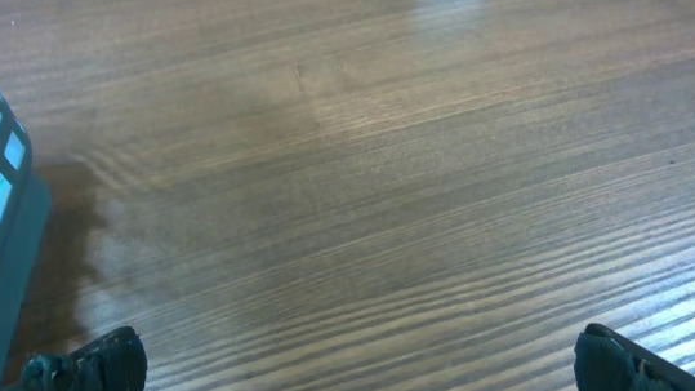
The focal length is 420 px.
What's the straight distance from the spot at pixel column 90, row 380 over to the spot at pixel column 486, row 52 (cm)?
36.8 cm
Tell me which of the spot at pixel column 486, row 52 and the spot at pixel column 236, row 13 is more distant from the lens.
The spot at pixel column 236, row 13
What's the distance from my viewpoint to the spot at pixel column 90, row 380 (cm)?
7.6 cm
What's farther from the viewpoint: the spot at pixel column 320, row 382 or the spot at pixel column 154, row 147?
The spot at pixel column 154, row 147
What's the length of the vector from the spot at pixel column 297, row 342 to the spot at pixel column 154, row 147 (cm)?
18.5 cm
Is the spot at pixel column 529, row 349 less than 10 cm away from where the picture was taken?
No
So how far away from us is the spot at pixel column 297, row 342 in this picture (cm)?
21.5 cm
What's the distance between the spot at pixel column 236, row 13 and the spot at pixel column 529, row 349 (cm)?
39.4 cm
